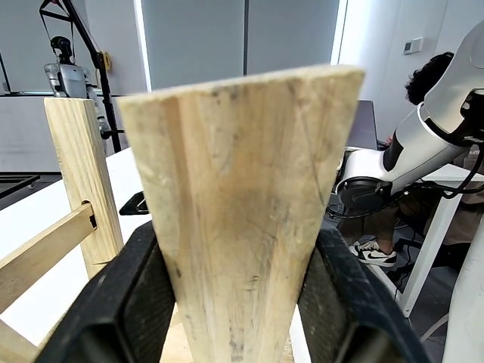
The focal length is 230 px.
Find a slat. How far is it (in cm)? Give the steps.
Pixel: (26, 265)
Edge pixels: (29, 240), (52, 266)
Apparent span = sqrt((52 - 29)**2 + (266 - 240)**2) = 35 px
Physical span ~ 2.4 cm
Depth = focal length * physical span / apparent span = 230 * 2.4 / 35 = 15.8 cm
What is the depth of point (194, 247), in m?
0.066
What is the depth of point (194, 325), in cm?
8.4
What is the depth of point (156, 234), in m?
0.070
